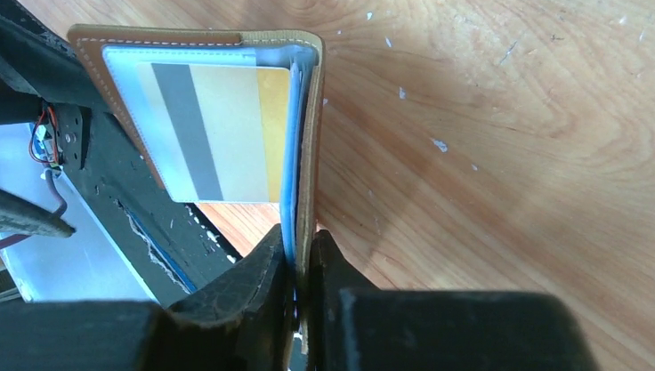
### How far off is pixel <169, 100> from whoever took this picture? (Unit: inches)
~5.6 in.

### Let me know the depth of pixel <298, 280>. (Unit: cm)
~10.9 cm.

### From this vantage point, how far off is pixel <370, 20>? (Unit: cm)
~15.7 cm.

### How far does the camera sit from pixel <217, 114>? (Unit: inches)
~5.8 in.

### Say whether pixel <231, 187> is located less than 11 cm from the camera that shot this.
No.

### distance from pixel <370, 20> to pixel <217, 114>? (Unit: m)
~0.073 m.

